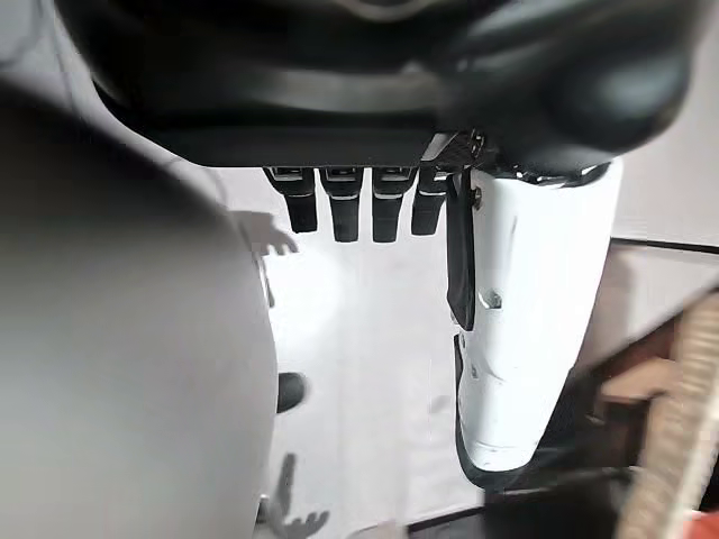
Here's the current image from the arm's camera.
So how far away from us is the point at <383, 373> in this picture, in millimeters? ~704 mm
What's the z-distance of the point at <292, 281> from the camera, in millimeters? ~660 mm
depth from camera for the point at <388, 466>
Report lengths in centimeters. ~71.6 cm
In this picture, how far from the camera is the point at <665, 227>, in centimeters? ~85.8 cm
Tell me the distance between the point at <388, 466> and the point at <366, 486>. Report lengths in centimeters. ~5.6 cm
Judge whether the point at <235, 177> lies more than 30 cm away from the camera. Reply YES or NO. YES
